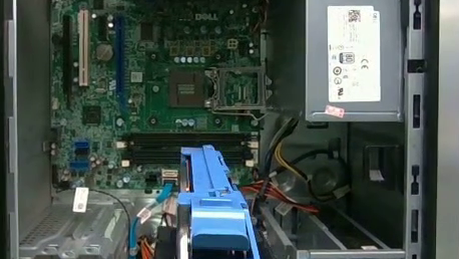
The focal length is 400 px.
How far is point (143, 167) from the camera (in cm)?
46.0
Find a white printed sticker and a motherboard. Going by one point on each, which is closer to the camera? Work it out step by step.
White printed sticker: at (353, 25), depth ≈ 32.0 cm
Motherboard: at (156, 75), depth ≈ 46.1 cm
Depths: 32.0 < 46.1
Closer to the camera: white printed sticker
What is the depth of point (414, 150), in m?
0.312
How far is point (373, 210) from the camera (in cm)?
39.5
